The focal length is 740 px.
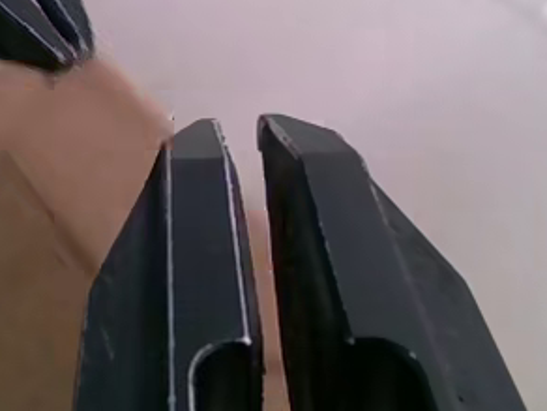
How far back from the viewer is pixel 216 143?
0.083m

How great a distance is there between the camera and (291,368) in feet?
0.248

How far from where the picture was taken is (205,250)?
6.8cm

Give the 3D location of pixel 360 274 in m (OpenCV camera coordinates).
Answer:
(0.008, 0.006, 0.068)

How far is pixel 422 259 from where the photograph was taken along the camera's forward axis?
0.238ft

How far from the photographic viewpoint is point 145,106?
0.160 m

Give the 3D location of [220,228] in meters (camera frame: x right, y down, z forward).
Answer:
(-0.005, 0.002, 0.070)

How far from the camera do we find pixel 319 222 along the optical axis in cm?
7.2

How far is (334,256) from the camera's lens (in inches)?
2.71

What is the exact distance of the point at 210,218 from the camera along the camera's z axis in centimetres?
7.1

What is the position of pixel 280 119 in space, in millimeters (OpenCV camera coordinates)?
(1, -11, 94)

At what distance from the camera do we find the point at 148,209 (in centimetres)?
7.2
